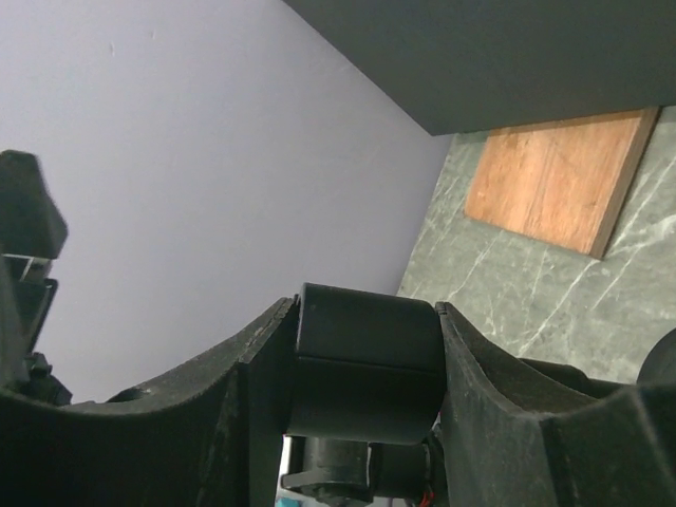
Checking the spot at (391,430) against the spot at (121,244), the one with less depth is the spot at (391,430).
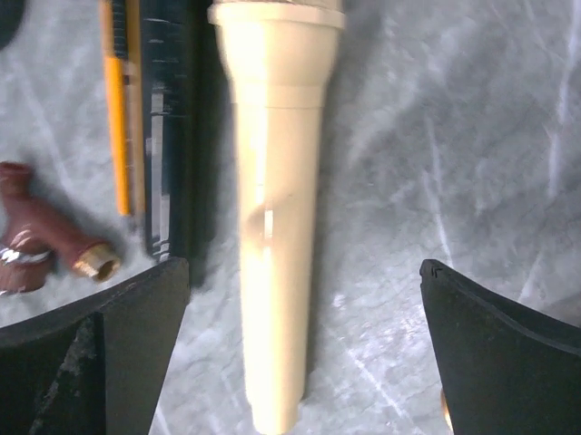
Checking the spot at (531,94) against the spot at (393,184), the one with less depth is the spot at (531,94).
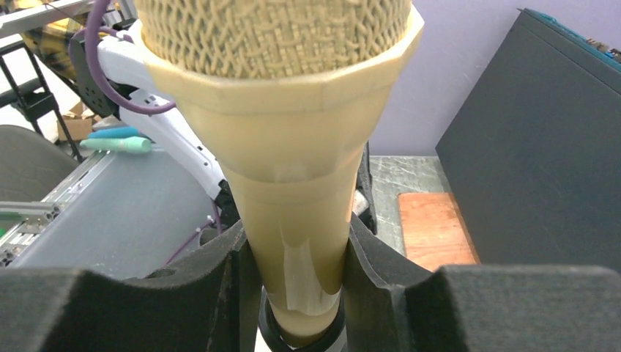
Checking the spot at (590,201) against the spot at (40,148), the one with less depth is the spot at (590,201).
